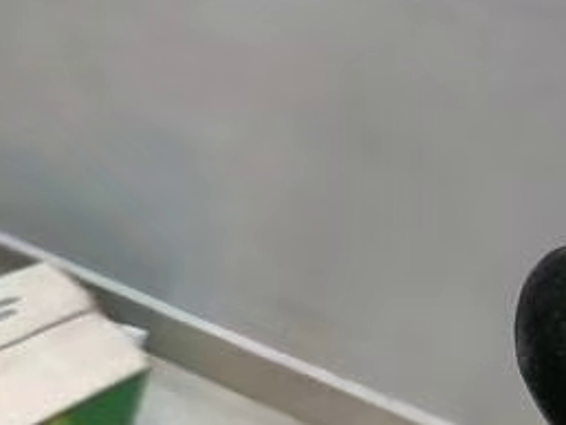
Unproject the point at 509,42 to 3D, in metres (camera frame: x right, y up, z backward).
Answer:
(0.216, 0.164, -0.896)

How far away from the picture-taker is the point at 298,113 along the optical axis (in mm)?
971

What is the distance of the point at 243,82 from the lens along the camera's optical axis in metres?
0.967

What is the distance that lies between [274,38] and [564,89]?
0.950 feet

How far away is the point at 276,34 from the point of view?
3.057 feet

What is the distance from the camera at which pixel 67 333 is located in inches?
37.04

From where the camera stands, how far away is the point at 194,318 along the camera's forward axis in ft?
3.788

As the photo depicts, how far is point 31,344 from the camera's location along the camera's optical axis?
2.993 ft

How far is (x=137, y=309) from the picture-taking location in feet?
3.809

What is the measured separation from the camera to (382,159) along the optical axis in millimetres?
975

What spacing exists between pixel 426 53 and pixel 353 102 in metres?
0.089

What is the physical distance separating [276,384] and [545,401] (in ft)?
3.536

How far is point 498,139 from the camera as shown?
3.076 ft

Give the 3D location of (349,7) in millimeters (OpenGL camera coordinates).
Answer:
(63, 203, -906)

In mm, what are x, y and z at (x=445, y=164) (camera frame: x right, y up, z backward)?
(167, 50, -962)
